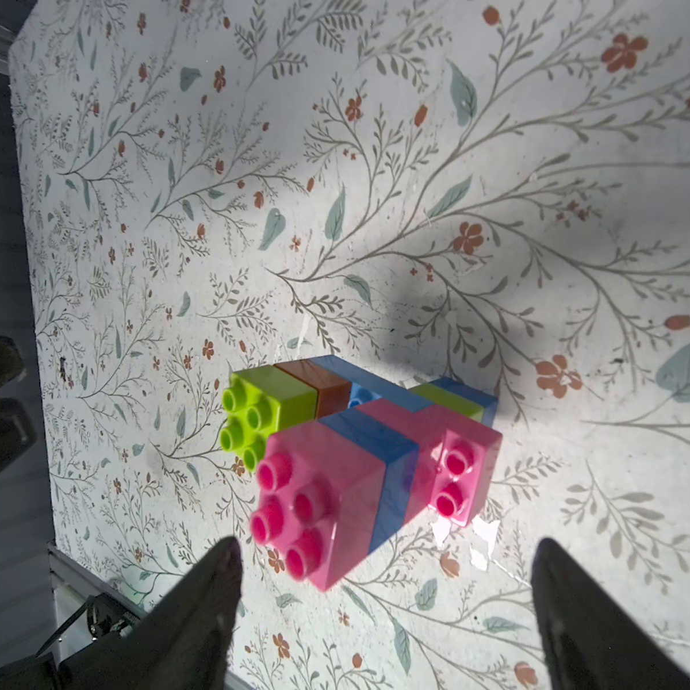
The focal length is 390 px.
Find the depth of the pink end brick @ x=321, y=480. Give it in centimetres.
About 10.7 centimetres.
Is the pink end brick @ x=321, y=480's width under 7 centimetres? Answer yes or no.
Yes.
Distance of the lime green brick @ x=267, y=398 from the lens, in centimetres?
About 14.9 centimetres.
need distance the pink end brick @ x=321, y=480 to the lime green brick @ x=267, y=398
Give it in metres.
About 0.053 metres.
